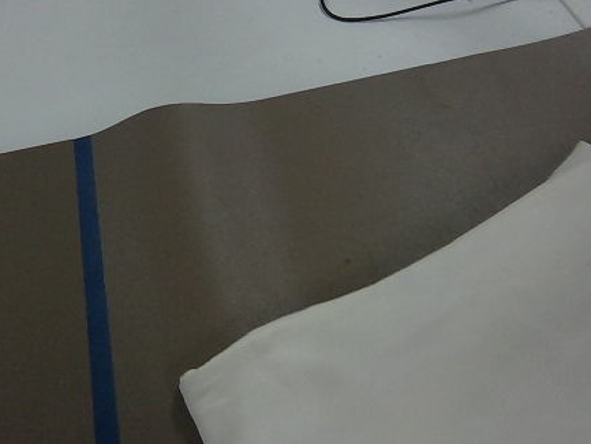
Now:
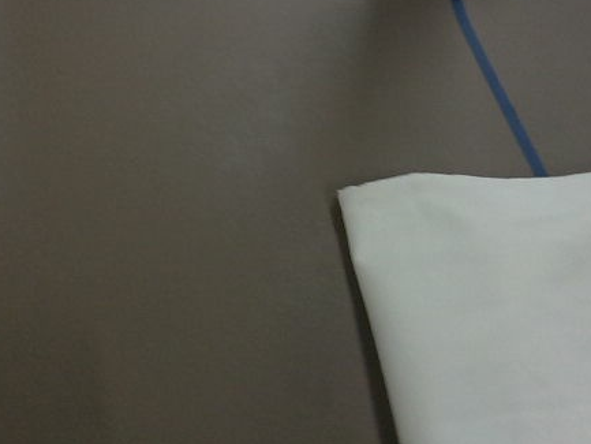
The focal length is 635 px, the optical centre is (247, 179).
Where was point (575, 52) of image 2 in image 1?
out of view
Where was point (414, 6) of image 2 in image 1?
out of view
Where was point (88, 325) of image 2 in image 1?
out of view
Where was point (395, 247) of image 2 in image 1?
out of view
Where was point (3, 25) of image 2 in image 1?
[269, 211]
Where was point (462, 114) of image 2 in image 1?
out of view
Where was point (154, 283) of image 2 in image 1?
out of view
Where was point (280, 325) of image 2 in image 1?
out of view
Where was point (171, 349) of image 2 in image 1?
out of view
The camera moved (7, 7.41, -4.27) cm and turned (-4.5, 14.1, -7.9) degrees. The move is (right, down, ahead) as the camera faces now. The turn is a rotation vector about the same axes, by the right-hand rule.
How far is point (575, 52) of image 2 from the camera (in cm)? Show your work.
In image 1: out of view, so can't triangulate
Estimated depth ≈ 45.8 cm
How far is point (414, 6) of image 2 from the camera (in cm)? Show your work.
In image 1: out of view, so can't triangulate
Estimated depth ≈ 44.6 cm
